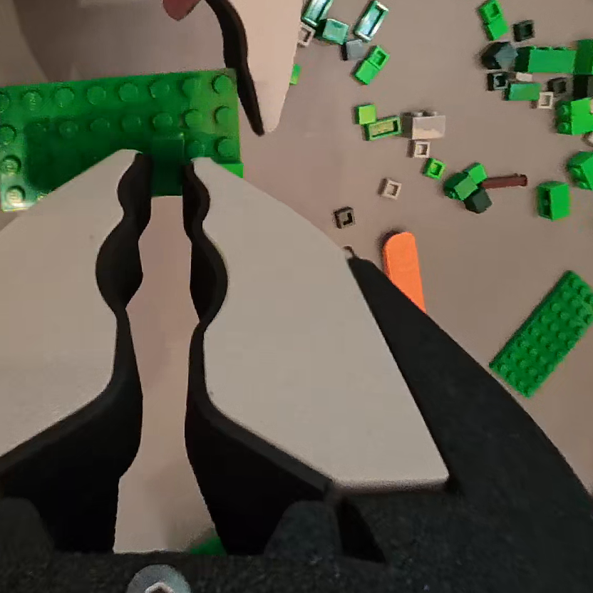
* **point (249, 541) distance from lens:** 11.7 in
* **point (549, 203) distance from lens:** 12.1 in
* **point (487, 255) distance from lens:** 12.3 in
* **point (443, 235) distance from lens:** 11.7 in
